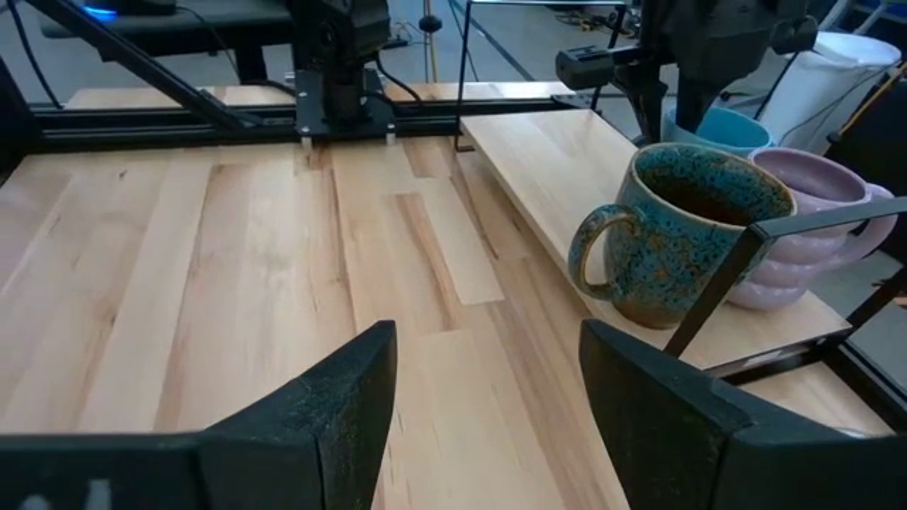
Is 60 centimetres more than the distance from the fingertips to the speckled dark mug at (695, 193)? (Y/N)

Y

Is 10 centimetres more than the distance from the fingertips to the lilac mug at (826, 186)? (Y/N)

N

